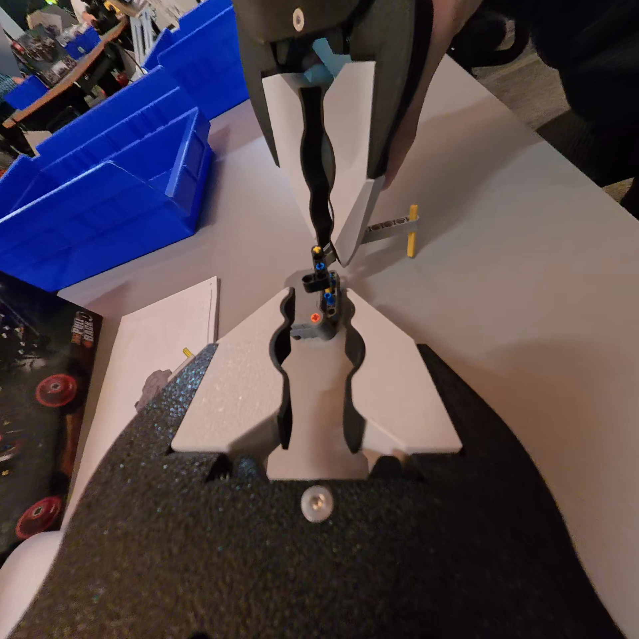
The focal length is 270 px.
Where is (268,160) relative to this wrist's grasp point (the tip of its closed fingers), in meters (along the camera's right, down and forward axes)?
(-0.065, -0.187, 0.188)

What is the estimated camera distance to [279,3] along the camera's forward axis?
105 millimetres

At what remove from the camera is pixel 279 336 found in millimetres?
101

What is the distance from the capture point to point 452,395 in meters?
0.08

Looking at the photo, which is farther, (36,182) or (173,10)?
(173,10)

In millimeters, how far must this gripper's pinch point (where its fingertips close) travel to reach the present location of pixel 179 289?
202

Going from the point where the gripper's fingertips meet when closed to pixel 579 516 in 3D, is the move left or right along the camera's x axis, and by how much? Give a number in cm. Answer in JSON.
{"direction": "right", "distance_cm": 10.9}

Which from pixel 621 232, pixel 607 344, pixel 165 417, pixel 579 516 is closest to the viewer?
pixel 165 417

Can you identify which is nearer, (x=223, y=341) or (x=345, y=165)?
(x=223, y=341)

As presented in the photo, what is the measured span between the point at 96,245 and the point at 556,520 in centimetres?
43.2

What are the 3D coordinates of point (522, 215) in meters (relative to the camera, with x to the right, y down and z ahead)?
(0.138, -0.071, 0.183)

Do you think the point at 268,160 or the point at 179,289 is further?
the point at 268,160

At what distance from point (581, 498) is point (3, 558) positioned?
0.33 metres

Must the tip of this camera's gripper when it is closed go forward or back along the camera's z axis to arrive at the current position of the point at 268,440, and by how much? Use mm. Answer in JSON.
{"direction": "back", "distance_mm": 82}

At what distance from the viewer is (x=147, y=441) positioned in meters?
0.06

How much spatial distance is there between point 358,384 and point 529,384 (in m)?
0.12

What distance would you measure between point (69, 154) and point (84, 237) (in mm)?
218

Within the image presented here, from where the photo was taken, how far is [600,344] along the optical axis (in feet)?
0.45

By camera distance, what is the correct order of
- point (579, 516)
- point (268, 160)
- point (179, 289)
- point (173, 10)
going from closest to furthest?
point (579, 516) < point (179, 289) < point (268, 160) < point (173, 10)

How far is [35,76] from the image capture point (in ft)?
6.65

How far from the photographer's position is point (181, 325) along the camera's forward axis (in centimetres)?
25.5

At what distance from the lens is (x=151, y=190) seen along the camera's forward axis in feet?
0.86

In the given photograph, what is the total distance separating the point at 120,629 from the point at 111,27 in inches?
192.21

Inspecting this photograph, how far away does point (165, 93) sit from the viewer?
36.0cm

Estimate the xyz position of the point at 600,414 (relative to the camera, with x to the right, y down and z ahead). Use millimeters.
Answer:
(131, 44, 124)

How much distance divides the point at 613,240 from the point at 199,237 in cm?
35.8

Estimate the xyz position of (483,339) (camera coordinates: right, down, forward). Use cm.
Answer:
(9.6, 1.2, 15.7)
